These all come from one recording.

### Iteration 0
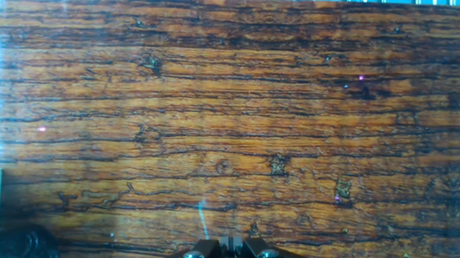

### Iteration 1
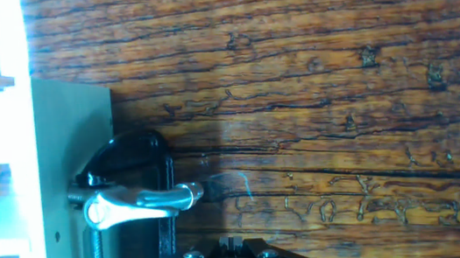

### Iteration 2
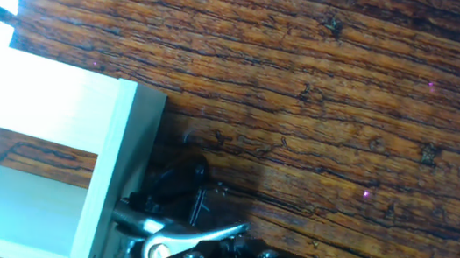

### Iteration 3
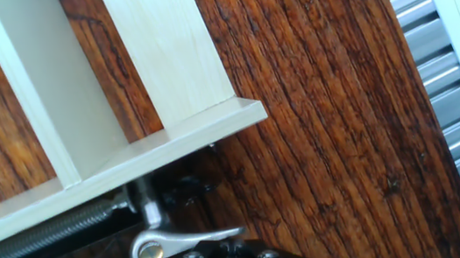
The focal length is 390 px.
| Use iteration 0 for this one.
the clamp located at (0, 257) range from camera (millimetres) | 353 |
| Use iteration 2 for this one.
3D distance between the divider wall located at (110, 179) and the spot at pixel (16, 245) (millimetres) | 72 |
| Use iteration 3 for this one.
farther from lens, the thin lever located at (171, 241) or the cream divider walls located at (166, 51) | cream divider walls |
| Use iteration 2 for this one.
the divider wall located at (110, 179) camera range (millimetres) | 258 |
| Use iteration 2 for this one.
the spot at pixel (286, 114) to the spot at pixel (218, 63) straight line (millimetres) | 93 |
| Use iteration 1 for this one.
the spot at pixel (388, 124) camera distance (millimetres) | 309 |
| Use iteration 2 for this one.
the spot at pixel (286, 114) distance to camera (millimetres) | 432 |
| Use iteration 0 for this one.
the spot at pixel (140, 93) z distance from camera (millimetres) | 434 |
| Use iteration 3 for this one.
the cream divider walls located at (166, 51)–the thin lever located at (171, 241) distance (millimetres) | 215 |
